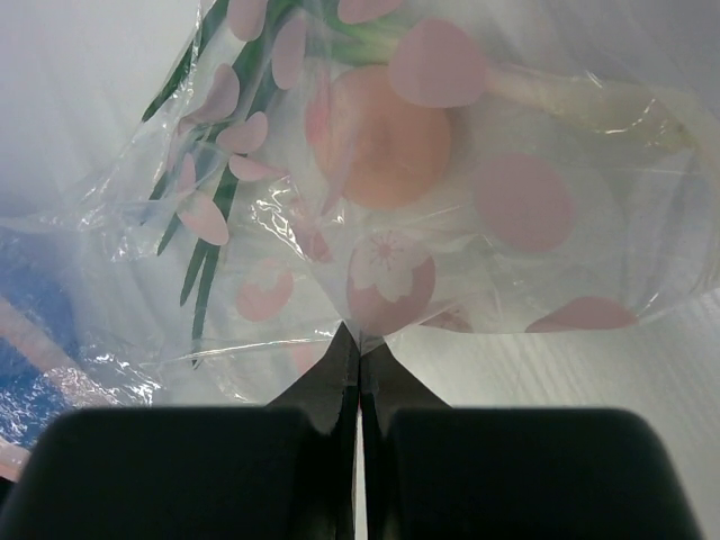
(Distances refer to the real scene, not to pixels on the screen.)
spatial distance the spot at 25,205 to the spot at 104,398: 0.211 meters
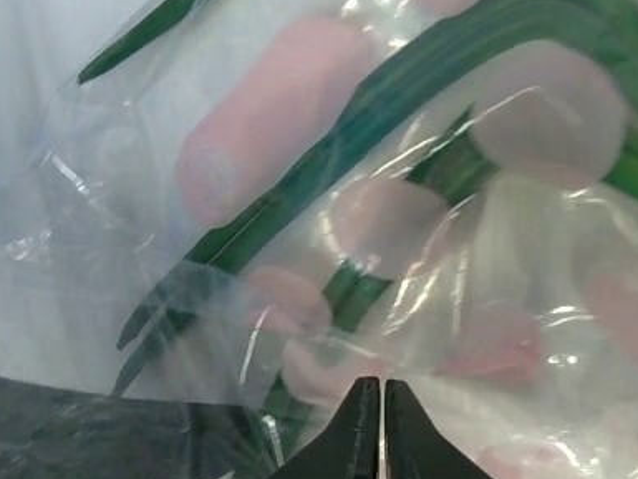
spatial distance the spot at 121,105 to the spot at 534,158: 0.114 meters
